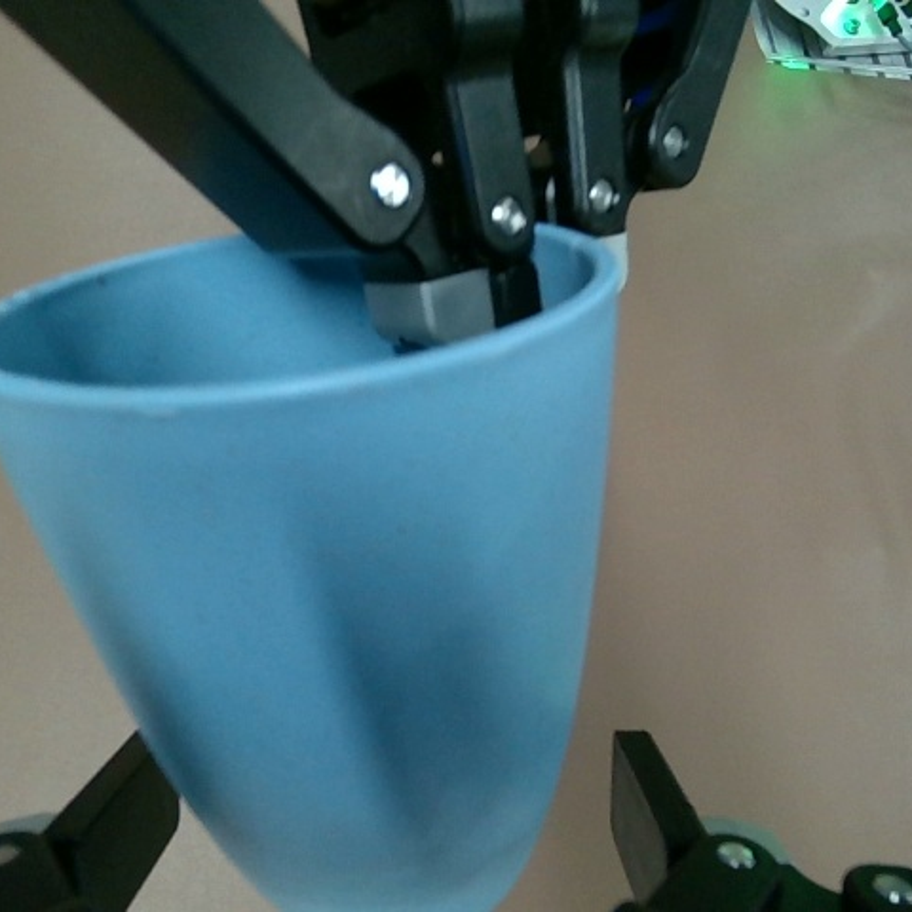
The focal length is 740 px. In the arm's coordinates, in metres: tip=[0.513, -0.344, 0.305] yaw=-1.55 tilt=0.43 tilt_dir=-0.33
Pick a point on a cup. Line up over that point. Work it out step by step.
Cup: at (344, 607)
Where the gripper would land: (398, 742)
Error right in the picture ~ -0.015 m
Error up in the picture ~ 0.018 m
Picture right, in the arm's axes = (cos(yaw), sin(yaw)) = (cos(-1.55), sin(-1.55)) = (0.021, -1.000)
Picture up, in the arm's axes = (-sin(yaw), cos(yaw)) = (1.000, 0.021)
Move = error right * picture right + error up * picture up = -0.015 * (0.021, -1.000) + 0.018 * (1.000, 0.021) = (0.018, 0.015) m
Goal = tip + move = (0.513, -0.344) + (0.018, 0.015) = (0.531, -0.329) m
Length of the move = sqrt(0.018**2 + 0.015**2) = 0.023 m
Lined up before moving (within 0.02 m)? 0.023 >= 0.02, so no
